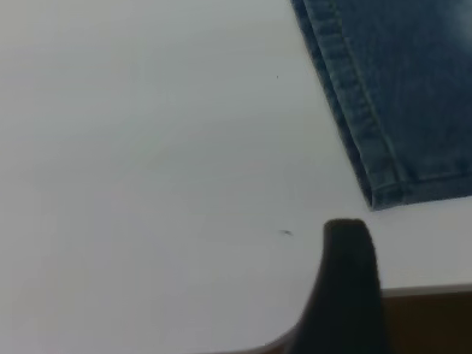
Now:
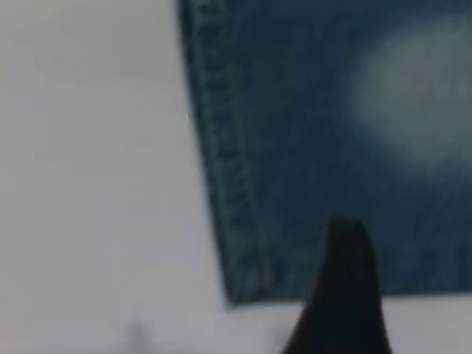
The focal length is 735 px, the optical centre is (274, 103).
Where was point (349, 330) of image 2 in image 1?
on the gripper
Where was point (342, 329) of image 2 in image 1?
on the gripper
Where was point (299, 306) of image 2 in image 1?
[435, 203]
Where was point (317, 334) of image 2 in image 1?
on the gripper
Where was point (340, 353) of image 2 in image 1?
on the gripper
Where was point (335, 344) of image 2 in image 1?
on the gripper
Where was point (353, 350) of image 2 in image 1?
on the gripper
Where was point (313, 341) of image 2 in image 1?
on the gripper
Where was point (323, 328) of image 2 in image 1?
on the gripper
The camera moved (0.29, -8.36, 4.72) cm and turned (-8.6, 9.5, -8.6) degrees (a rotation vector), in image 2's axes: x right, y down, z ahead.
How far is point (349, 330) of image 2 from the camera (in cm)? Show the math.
Match in image 1: it moves with the camera, so can't triangulate
Depth by eye ≈ 9.1 cm
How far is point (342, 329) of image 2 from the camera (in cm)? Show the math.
Match in image 1: it moves with the camera, so can't triangulate
Depth by eye ≈ 9.2 cm
